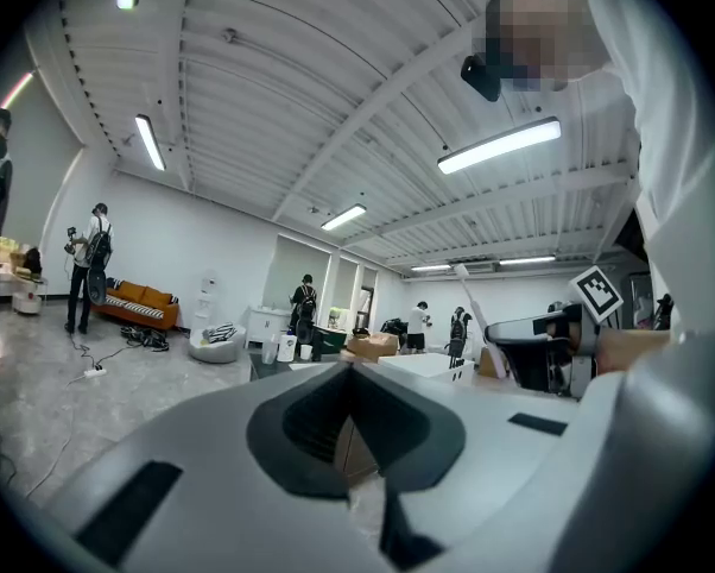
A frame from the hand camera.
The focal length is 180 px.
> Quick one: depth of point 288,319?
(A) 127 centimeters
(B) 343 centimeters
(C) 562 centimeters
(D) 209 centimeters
(B)
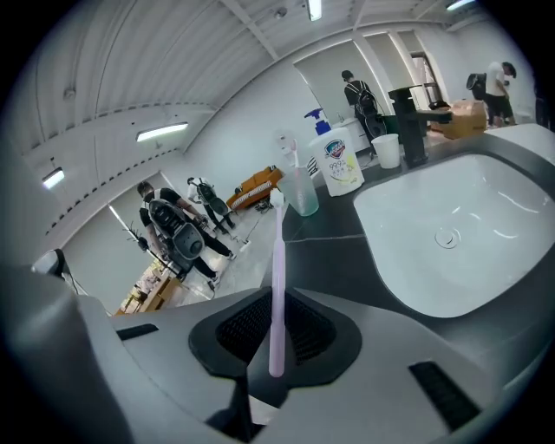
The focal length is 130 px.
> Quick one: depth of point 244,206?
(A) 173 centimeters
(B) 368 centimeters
(B)
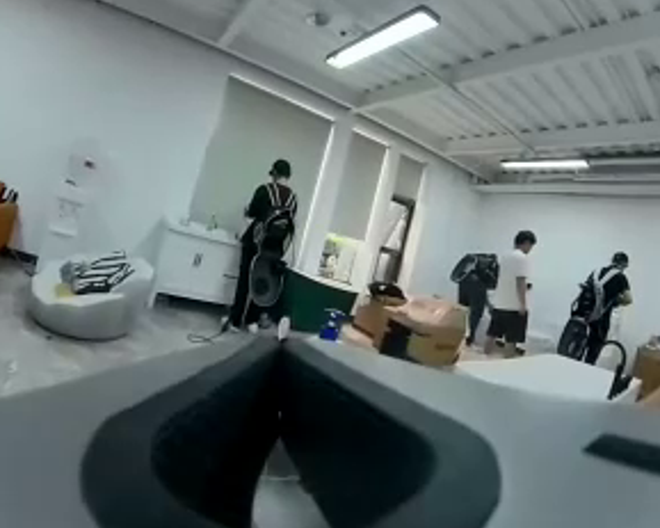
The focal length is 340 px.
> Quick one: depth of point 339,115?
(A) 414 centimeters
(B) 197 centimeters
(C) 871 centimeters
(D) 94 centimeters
(A)
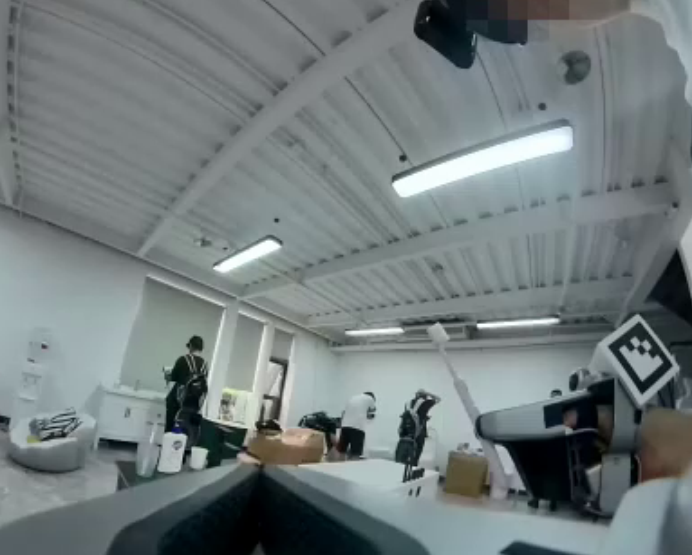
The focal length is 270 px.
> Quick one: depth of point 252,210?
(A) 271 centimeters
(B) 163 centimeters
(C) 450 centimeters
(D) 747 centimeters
(A)
